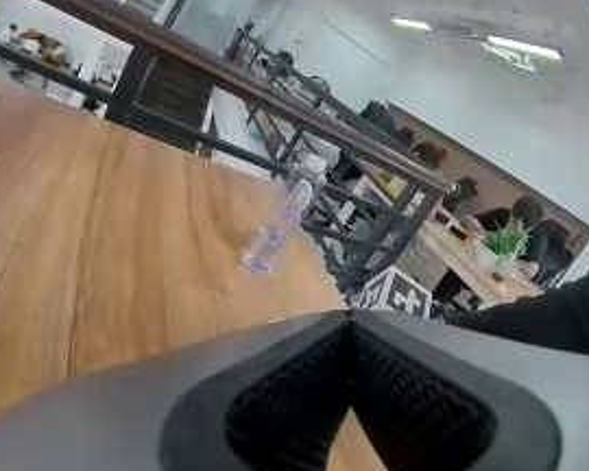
Q: distance between the surface at [380, 118] and the surface at [491, 44]?

2.46 meters

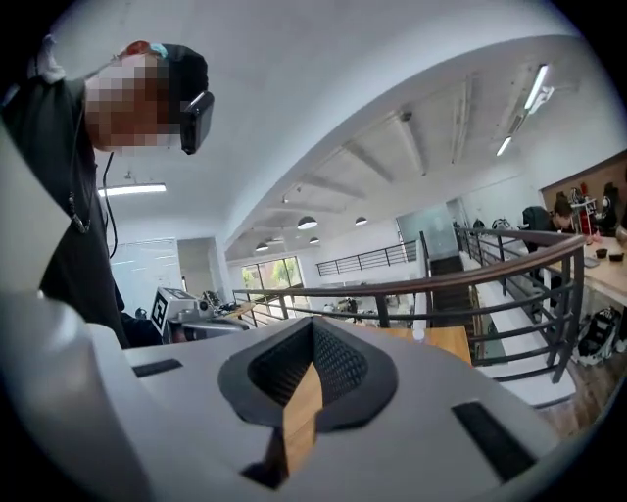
Q: distance between the surface at [418, 157] and the surface at [411, 238]?

3.40 meters

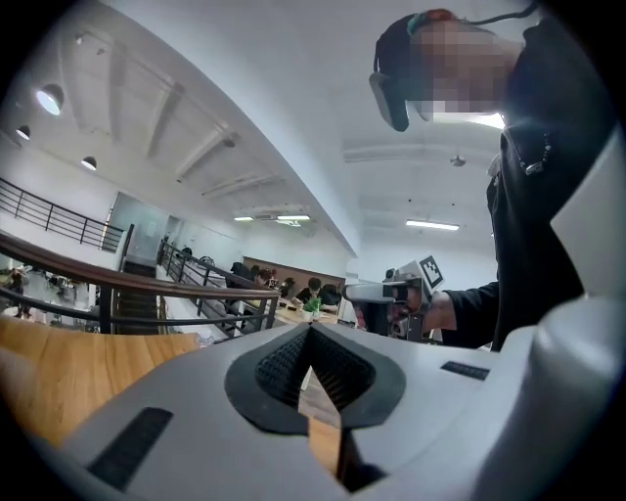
Q: distance between the surface at [253, 159] and the surface at [345, 138]?

2.15 meters

